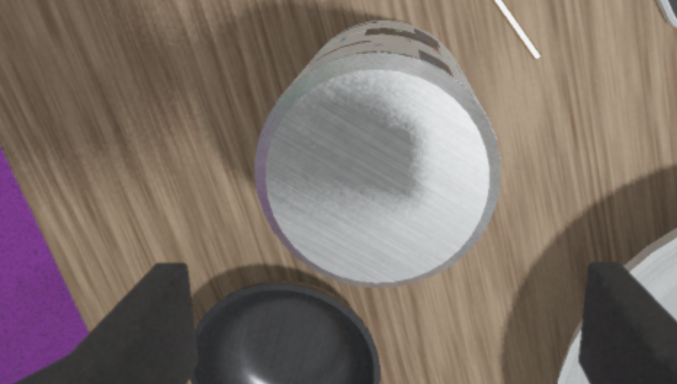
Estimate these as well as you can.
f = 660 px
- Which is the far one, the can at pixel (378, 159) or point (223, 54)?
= point (223, 54)
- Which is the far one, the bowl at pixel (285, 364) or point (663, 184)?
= bowl at pixel (285, 364)
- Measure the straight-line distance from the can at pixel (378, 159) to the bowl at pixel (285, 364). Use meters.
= 0.185
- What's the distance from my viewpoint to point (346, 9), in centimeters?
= 28.6
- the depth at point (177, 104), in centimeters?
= 30.6
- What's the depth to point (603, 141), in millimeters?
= 294
